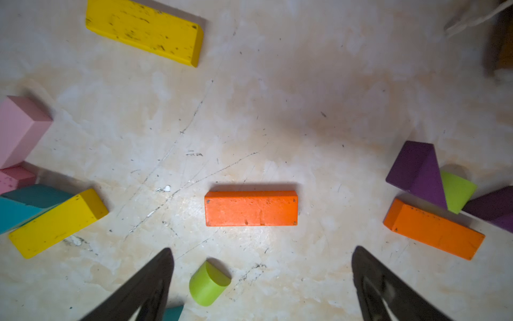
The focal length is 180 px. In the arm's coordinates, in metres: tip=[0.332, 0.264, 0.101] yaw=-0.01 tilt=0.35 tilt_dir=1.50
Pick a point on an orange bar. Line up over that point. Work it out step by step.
Orange bar: at (232, 209)
Spot straight below the gripper: (256, 204)
Error right in the picture ≈ -0.023 m
Error up in the picture ≈ -0.004 m
Picture right, in the arm's axes = (cos(yaw), sin(yaw)) = (cos(-0.01), sin(-0.01)) = (1.000, -0.010)
Picture up, in the arm's axes = (-sin(yaw), cos(yaw)) = (0.010, 1.000)
Move = error right * picture right + error up * picture up = -0.023 * (1.000, -0.010) + (-0.004) * (0.010, 1.000) = (-0.023, -0.004) m
Target = tip + move = (0.332, 0.264) + (-0.023, -0.004) = (0.309, 0.260) m
Length of the move = sqrt((-0.023)^2 + (-0.004)^2) = 0.023 m
Lined up before moving (within 0.02 m)? 0.023 >= 0.02, so no
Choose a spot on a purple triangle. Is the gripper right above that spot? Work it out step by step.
Purple triangle: at (414, 175)
Spot straight below the gripper: (256, 204)
Error right in the picture ≈ 0.142 m
Error up in the picture ≈ 0.029 m
Picture right, in the arm's axes = (cos(yaw), sin(yaw)) = (cos(-0.01), sin(-0.01)) = (1.000, -0.010)
Picture up, in the arm's axes = (-sin(yaw), cos(yaw)) = (0.010, 1.000)
Move = error right * picture right + error up * picture up = 0.142 * (1.000, -0.010) + 0.029 * (0.010, 1.000) = (0.142, 0.028) m
Target = tip + move = (0.332, 0.264) + (0.142, 0.028) = (0.474, 0.292) m
Length of the move = sqrt(0.142^2 + 0.028^2) = 0.145 m
Lined up (within 0.02 m)? 0.145 >= 0.02, so no
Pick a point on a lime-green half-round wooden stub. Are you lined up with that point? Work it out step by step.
Lime-green half-round wooden stub: at (209, 282)
Spot straight below the gripper: (256, 204)
Error right in the picture ≈ -0.048 m
Error up in the picture ≈ -0.078 m
Picture right, in the arm's axes = (cos(yaw), sin(yaw)) = (cos(-0.01), sin(-0.01)) = (1.000, -0.010)
Picture up, in the arm's axes = (-sin(yaw), cos(yaw)) = (0.010, 1.000)
Move = error right * picture right + error up * picture up = -0.048 * (1.000, -0.010) + (-0.078) * (0.010, 1.000) = (-0.049, -0.078) m
Target = tip + move = (0.332, 0.264) + (-0.049, -0.078) = (0.283, 0.186) m
Length of the move = sqrt((-0.049)^2 + (-0.078)^2) = 0.092 m
Lined up (within 0.02 m)? 0.092 >= 0.02, so no
